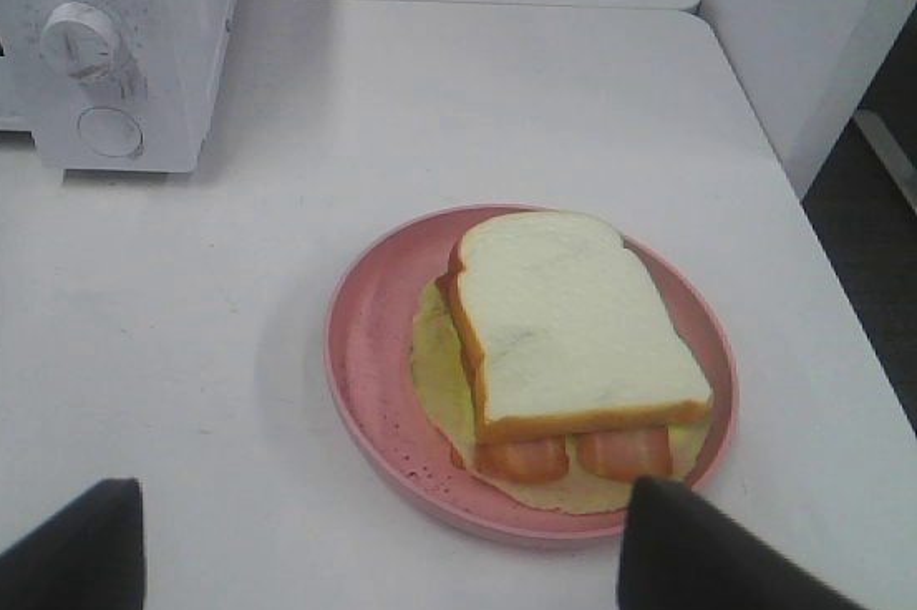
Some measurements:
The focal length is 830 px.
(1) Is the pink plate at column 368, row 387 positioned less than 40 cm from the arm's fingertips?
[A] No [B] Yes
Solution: B
